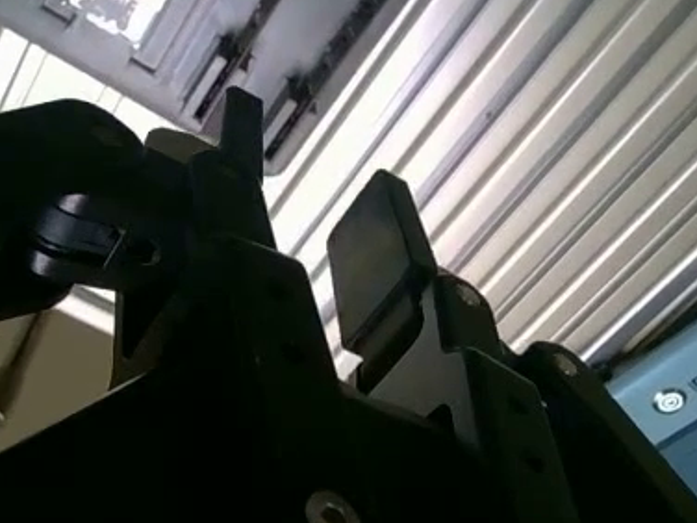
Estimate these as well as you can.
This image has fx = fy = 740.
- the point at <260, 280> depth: 8.7 cm.
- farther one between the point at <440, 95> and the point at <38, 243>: The point at <440, 95>.
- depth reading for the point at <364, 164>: 36.2 cm.
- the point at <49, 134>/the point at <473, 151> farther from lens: The point at <473, 151>.
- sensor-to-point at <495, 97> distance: 34.7 cm.
